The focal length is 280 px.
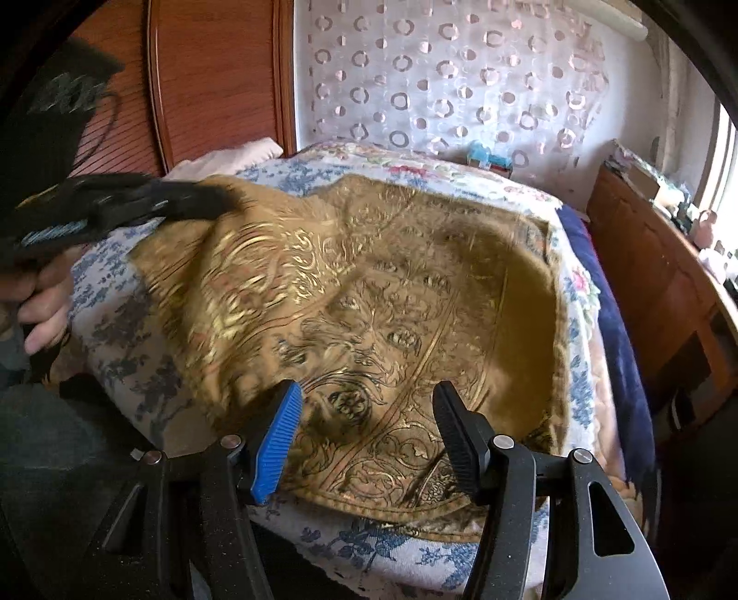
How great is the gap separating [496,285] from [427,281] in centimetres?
5.5

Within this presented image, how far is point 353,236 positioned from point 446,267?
90mm

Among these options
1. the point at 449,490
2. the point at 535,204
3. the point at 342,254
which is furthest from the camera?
the point at 535,204

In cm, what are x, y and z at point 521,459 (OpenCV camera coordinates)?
(4.2, 3.9, 6.3)

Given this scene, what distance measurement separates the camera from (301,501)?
13.2 cm

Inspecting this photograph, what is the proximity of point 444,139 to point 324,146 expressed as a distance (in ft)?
3.022

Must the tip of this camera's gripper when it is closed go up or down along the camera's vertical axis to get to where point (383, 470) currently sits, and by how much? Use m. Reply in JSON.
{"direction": "down", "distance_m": 0.033}

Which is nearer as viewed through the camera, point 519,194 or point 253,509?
point 253,509

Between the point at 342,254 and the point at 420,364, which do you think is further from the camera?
the point at 342,254

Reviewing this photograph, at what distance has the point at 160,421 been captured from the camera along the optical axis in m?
0.149

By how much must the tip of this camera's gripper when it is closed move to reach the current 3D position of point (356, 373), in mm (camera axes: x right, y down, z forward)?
(-7, -6, 19)

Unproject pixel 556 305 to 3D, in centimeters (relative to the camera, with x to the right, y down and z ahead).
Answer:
(13.5, -0.8, 17.5)

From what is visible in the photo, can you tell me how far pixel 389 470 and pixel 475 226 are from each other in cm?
23.3

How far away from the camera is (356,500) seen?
10.6cm

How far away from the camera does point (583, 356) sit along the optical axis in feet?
0.647

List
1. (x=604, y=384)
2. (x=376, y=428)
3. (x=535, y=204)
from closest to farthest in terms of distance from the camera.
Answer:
(x=376, y=428)
(x=604, y=384)
(x=535, y=204)

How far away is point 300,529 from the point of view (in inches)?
4.75

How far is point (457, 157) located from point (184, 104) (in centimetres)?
172.1

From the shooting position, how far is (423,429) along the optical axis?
133 mm

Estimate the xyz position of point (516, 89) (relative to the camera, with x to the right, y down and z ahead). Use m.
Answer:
(0.956, -1.454, 1.222)

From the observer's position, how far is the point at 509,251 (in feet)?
0.735

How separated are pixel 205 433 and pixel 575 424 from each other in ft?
0.831

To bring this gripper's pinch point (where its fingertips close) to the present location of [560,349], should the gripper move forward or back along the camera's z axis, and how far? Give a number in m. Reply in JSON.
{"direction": "forward", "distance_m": 0.023}

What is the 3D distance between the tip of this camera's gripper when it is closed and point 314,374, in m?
0.031

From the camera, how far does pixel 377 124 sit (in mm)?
1734

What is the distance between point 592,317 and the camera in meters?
0.595
